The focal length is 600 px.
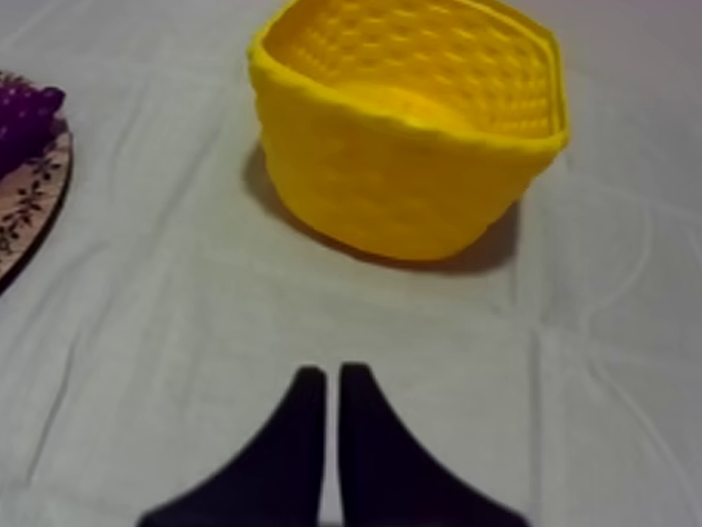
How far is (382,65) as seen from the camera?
47.0 cm

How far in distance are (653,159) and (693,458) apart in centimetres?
31.9

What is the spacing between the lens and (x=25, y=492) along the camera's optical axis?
8.89 inches

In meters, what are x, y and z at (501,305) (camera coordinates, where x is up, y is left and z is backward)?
(-0.026, -0.091, -0.356)

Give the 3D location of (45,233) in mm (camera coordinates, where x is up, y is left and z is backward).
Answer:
(19, 182, -324)

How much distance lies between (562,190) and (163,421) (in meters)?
0.34

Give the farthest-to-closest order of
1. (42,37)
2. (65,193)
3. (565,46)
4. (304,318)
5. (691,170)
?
(565,46) → (691,170) → (42,37) → (65,193) → (304,318)

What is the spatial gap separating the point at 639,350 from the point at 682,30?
16.66 inches

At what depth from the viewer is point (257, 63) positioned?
289mm

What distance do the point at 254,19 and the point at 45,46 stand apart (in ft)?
0.66

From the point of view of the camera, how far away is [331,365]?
0.30 m

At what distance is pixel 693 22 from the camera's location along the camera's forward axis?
55.2 cm

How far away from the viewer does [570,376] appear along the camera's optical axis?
32.9 cm

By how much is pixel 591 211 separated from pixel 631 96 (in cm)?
25.6

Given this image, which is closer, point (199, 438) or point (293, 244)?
point (199, 438)

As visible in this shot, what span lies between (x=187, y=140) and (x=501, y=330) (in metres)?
0.24

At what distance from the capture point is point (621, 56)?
1.943ft

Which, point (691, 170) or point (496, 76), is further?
point (691, 170)

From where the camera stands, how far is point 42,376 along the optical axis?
0.27 meters

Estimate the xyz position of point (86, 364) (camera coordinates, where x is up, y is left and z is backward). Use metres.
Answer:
(-0.050, 0.132, -0.276)

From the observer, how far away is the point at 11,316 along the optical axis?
28.4 centimetres

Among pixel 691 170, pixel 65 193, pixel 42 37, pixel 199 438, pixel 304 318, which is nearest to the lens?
pixel 199 438

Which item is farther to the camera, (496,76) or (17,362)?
(496,76)
